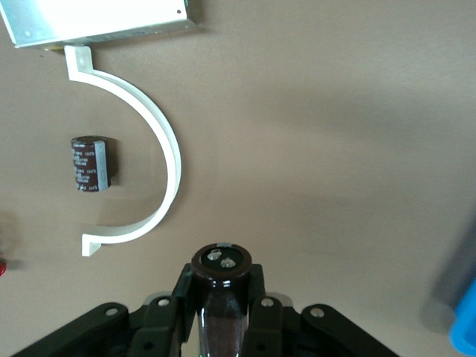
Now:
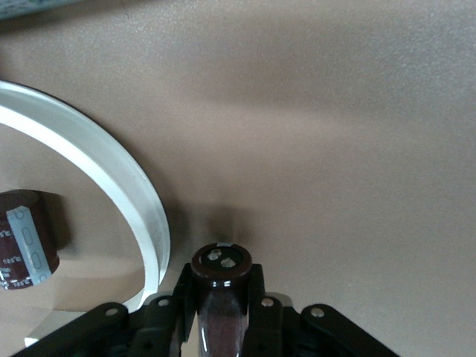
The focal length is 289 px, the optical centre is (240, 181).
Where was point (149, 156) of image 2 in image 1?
[174, 117]
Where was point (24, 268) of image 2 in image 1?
[96, 178]
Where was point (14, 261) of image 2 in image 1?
[92, 172]
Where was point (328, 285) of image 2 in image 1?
[275, 204]
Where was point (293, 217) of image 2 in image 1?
[253, 157]
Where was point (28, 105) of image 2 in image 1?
[116, 83]
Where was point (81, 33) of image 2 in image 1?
[147, 49]
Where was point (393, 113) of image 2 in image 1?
[303, 97]
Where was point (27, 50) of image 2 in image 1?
[117, 56]
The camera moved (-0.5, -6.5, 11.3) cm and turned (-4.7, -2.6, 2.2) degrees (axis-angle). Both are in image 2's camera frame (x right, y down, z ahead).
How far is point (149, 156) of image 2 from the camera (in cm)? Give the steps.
Match in image 1: (174, 117)
Lens distortion: small
Corrected for the turn = (174, 117) rotated by (4.7, 2.6, -2.2) degrees = (184, 95)
Disparity in y = 95 − 156 = -61 px
Pixels from centre = 95 − 181 = -86 px
Depth = (focal length × move down − pixels from centre × move ahead) / disparity = (289 × (-6.5) − (-86) × 11.3) / (-61) = (-1878.5 − (-971.8)) / (-61) = -906.7 / (-61) = 14.9 cm
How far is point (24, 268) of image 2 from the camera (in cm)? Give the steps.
Match in image 1: (96, 178)
Lens distortion: small
Corrected for the turn = (96, 178) rotated by (4.7, 2.6, -2.2) degrees = (111, 160)
Disparity in y = 160 − 268 = -108 px
Pixels from centre = 160 − 181 = -21 px
Depth = (focal length × move down − pixels from centre × move ahead) / disparity = (289 × (-6.5) − (-21) × 11.3) / (-108) = (-1878.5 − (-237.3)) / (-108) = -1641.2 / (-108) = 15.2 cm
